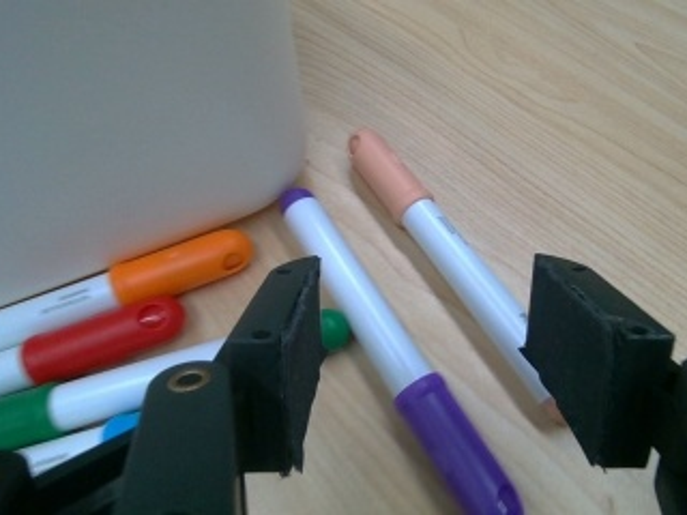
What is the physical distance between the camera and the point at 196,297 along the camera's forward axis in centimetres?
17.4

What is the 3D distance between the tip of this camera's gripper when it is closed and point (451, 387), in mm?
55

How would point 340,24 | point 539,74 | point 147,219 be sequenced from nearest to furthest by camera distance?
point 147,219 < point 539,74 < point 340,24

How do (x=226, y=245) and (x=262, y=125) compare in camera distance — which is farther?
(x=226, y=245)

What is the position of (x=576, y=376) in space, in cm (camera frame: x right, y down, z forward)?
(4.1, 2.1, 7.9)

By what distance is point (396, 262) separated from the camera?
0.574 ft

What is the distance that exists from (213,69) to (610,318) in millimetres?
109

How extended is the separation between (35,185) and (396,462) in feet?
0.415

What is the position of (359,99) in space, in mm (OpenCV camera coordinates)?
(8, -75, 222)

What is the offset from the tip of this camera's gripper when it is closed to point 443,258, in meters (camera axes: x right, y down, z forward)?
(0.016, -0.006, 0.050)

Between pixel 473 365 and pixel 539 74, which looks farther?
pixel 539 74

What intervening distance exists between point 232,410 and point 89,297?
11.9cm

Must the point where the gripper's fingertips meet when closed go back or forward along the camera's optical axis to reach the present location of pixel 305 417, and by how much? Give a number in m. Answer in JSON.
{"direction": "back", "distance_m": 0.026}

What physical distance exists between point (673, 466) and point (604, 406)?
0.012 m

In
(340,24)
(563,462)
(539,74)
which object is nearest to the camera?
(563,462)

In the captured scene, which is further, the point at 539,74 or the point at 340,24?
the point at 340,24

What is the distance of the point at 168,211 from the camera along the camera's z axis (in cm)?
15.6

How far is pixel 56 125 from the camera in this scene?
119 mm

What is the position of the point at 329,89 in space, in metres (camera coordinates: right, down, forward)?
(-0.006, -0.082, 0.228)

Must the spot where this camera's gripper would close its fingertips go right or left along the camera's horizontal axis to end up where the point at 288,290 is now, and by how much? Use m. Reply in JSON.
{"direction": "left", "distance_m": 0.029}

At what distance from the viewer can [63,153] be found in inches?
4.94

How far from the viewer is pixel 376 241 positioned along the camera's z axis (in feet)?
0.592

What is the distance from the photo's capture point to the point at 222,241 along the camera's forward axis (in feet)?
0.550

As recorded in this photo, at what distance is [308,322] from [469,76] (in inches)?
7.28

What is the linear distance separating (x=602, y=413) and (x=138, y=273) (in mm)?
145

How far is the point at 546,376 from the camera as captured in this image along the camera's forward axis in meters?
0.091

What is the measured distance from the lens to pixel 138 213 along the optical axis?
15.3 centimetres
